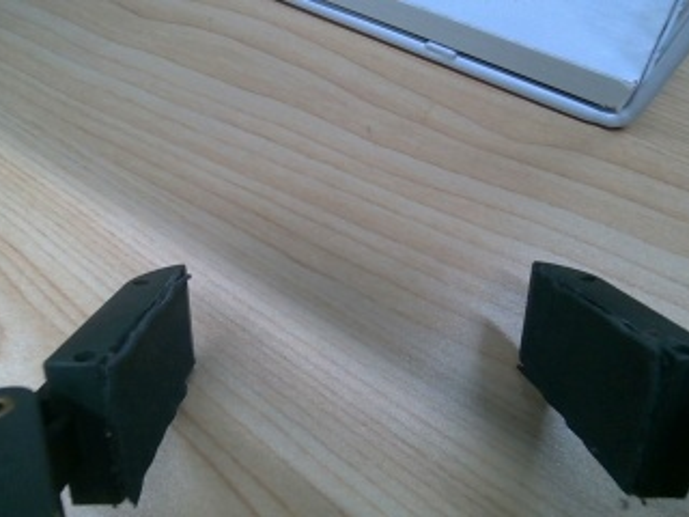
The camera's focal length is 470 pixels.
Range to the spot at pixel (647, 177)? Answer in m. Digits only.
0.136
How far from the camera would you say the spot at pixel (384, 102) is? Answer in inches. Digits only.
5.8
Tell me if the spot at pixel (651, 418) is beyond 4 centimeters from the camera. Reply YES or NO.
YES.
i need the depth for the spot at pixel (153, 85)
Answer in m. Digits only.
0.147
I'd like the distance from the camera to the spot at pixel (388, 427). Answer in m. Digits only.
0.100
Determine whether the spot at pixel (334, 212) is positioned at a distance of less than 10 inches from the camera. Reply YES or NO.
YES.
